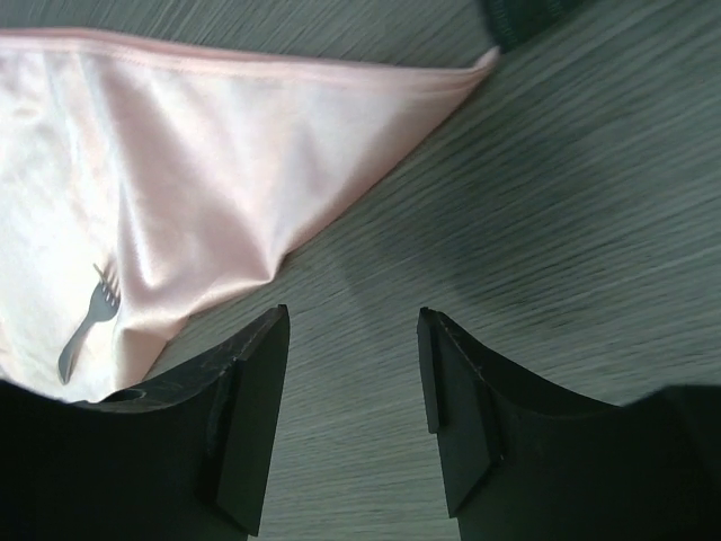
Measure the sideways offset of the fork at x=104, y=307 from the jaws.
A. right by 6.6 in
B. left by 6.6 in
B
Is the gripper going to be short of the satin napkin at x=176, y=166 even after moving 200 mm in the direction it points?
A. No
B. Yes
A
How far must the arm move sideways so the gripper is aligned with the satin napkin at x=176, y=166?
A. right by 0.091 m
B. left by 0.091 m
B
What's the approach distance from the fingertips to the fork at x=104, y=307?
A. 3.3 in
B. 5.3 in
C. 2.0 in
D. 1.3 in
A
